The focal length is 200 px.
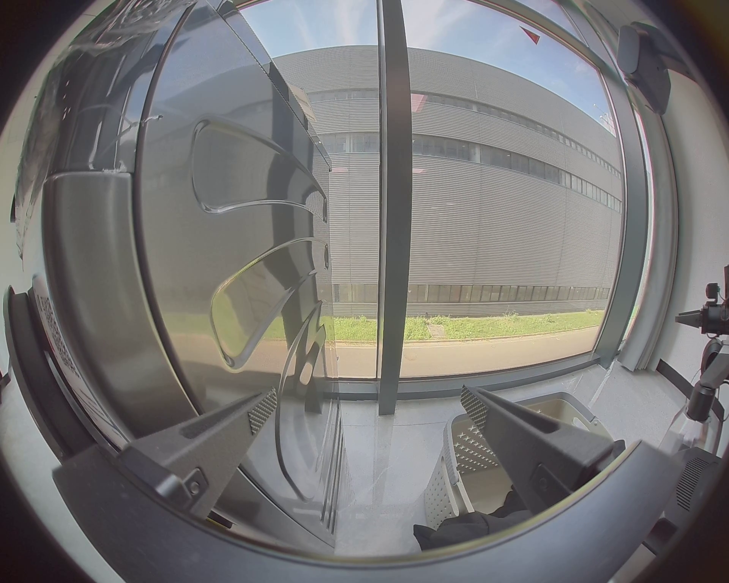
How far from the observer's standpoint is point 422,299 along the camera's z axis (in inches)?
29.68

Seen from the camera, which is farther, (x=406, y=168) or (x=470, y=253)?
(x=470, y=253)

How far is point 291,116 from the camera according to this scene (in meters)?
0.170

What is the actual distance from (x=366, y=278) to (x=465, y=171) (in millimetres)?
532

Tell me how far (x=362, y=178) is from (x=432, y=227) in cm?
29.5

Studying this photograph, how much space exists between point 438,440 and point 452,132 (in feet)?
3.566

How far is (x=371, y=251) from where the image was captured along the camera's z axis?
0.665 metres

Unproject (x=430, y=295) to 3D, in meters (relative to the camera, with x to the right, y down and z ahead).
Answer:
(0.259, 0.019, 0.750)

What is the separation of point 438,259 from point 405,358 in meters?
0.453

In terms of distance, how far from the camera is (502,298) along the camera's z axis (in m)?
0.756

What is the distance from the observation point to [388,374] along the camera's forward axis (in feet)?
2.172

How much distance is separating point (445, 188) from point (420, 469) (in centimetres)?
93.6

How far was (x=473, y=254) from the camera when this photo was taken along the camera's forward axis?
694mm

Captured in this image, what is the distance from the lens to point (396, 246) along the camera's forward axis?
53.4cm

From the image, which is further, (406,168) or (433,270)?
(433,270)

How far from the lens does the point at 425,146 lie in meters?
0.567

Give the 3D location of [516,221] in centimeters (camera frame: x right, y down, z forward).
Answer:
(61.6, -27.9, 64.6)

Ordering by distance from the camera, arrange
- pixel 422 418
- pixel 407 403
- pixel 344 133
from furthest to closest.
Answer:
pixel 407 403 → pixel 422 418 → pixel 344 133

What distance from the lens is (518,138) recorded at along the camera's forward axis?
525 mm

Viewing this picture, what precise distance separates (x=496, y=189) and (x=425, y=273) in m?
0.434

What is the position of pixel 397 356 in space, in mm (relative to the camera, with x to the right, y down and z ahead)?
(113, 222, 648)

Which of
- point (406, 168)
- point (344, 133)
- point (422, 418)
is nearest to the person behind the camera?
point (406, 168)
